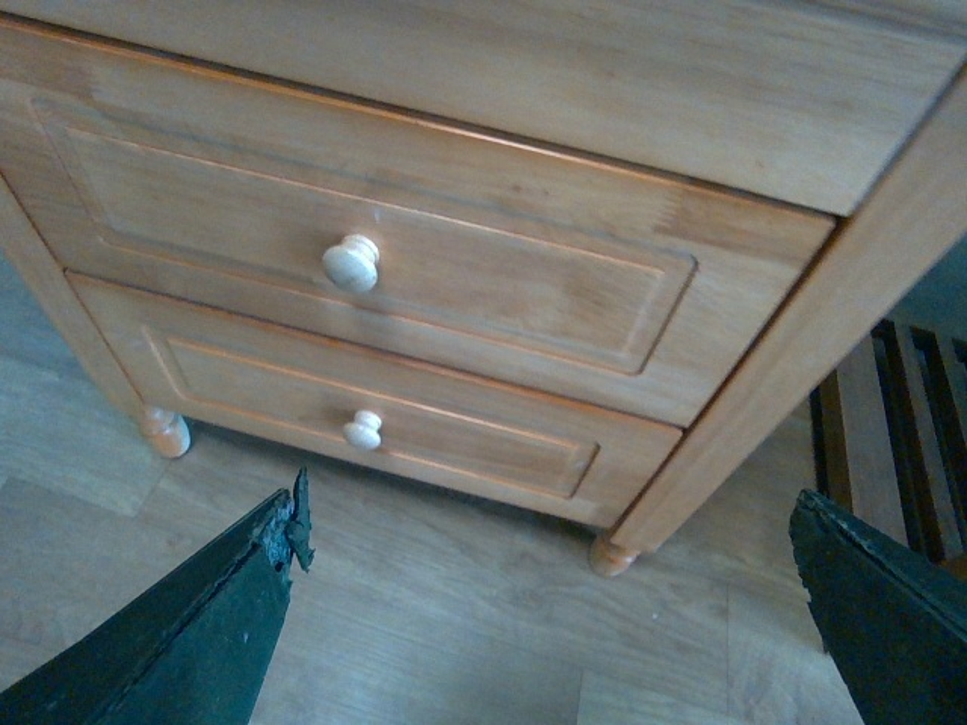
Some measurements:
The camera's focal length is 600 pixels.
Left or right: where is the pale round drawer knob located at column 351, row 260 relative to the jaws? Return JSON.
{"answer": "left"}
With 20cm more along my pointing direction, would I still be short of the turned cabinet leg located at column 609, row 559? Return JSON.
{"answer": true}
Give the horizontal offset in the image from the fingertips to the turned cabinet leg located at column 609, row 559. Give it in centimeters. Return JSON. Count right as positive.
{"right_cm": 9.6}
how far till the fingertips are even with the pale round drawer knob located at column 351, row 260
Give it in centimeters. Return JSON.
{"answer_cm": 17.5}
